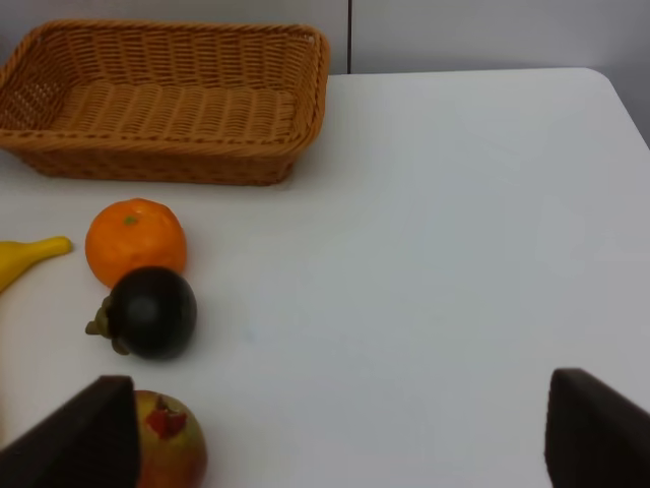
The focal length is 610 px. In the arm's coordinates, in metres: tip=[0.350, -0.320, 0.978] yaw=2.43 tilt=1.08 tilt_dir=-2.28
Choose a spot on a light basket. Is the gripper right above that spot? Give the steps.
Light basket: pixel (164, 168)
Going straight down, the gripper lands: below the image
Error right in the image ≈ -0.141 m
Error up in the image ≈ 0.335 m
Image right, in the arm's axes = (cos(yaw), sin(yaw)) = (cos(2.43), sin(2.43)) = (-0.757, 0.653)
Image up, in the arm's axes = (-sin(yaw), cos(yaw)) = (-0.653, -0.757)
Move = error right · image right + error up · image up = -0.141 · (-0.757, 0.653) + 0.335 · (-0.653, -0.757) = (-0.112, -0.346) m
Target = tip + move = (0.350, -0.320) + (-0.112, -0.346) = (0.238, -0.666) m
Length of the move = √((-0.112)² + (-0.346)²) = 0.364 m
Lined up (within 0.02 m)? 0.364 ≥ 0.02, so no
